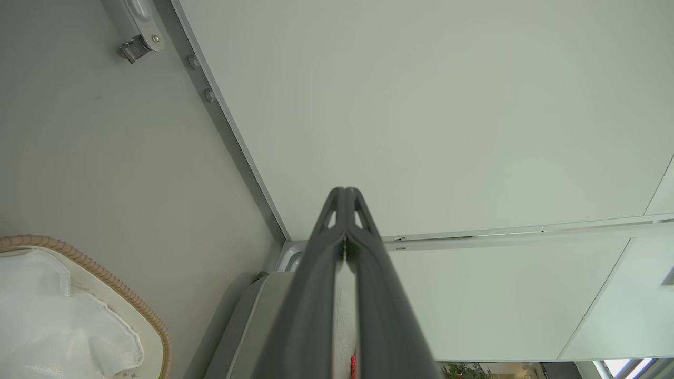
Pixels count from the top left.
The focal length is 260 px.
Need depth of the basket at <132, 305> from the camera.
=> It's 35.1 centimetres away.
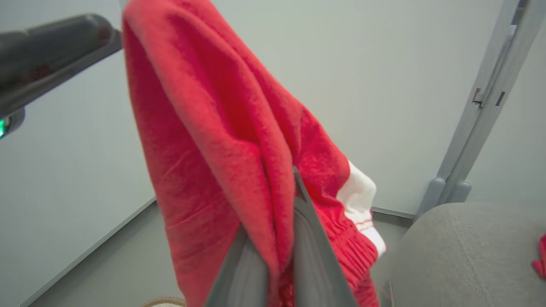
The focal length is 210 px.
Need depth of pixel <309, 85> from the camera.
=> It's 64.6 centimetres away.
